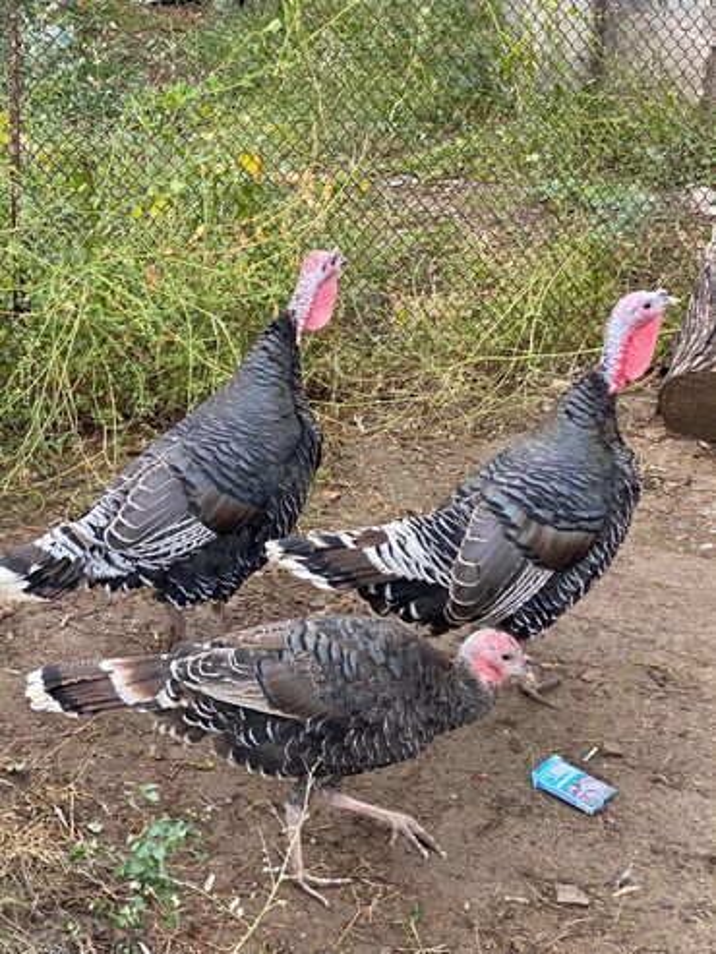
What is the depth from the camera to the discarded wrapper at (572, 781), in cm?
368.8
